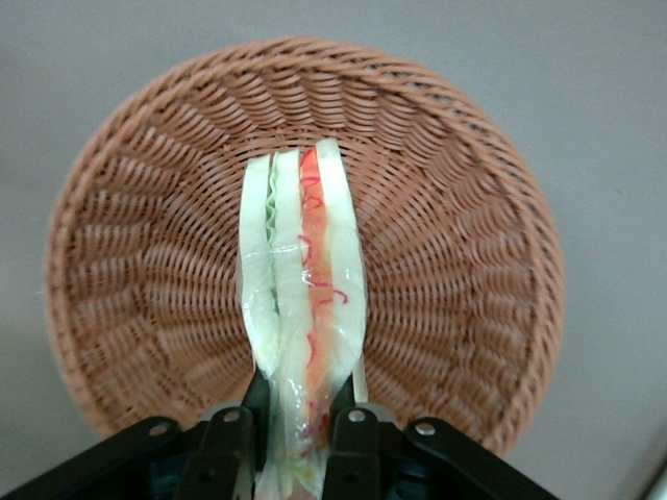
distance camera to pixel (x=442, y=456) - 3.9 inches
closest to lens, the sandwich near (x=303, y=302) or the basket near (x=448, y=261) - the sandwich
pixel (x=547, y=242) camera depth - 8.4 inches
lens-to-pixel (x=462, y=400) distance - 10.2 inches
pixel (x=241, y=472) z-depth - 3.7 inches
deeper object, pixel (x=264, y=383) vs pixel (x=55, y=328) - pixel (x=55, y=328)
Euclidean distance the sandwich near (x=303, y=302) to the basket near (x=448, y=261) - 5.3 inches
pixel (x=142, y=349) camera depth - 10.7 inches
